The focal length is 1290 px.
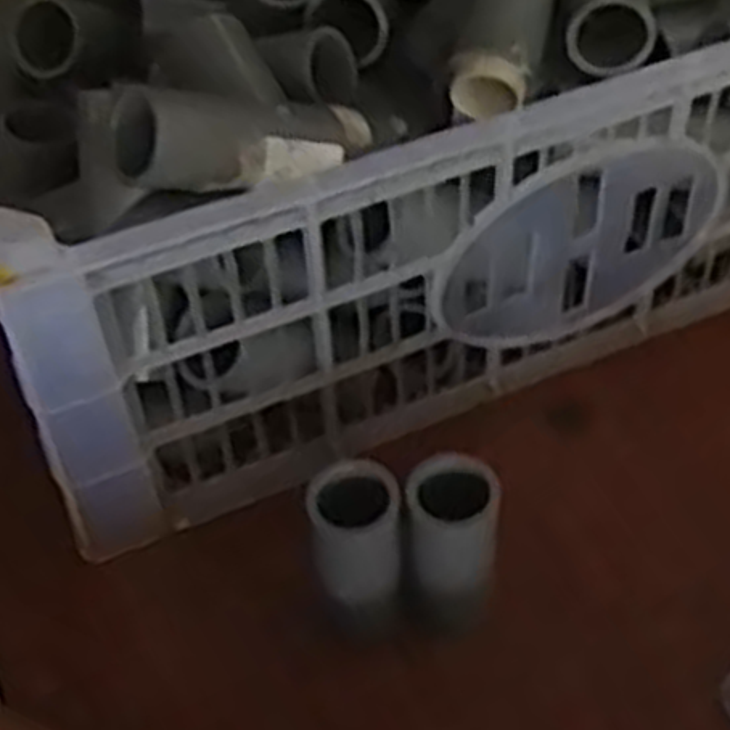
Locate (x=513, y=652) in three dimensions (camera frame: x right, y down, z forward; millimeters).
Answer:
(51, 97, 436)

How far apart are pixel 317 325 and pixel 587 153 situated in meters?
0.108

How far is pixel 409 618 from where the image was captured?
439 mm

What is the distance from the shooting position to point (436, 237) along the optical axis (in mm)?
433

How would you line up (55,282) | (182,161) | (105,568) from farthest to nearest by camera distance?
(105,568)
(182,161)
(55,282)

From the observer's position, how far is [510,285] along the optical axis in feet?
1.527

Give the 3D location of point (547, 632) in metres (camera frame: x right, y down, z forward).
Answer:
(0.063, 0.092, 0.440)

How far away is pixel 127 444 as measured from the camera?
42.9cm

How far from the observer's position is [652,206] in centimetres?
47.5

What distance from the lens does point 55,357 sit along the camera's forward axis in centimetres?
38.4

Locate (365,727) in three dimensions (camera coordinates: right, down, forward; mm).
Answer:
(1, 117, 421)

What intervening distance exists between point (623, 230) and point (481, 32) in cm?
9.0

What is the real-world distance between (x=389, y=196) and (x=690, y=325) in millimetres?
178

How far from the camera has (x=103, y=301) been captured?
0.377 m

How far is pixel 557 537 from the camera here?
0.461 meters

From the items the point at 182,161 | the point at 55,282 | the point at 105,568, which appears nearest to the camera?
the point at 55,282

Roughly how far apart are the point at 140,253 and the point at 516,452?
7.06 inches

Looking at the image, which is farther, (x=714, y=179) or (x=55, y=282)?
(x=714, y=179)

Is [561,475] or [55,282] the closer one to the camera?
[55,282]

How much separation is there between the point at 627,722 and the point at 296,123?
227 mm

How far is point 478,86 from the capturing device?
449 mm

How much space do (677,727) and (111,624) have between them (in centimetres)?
19.2
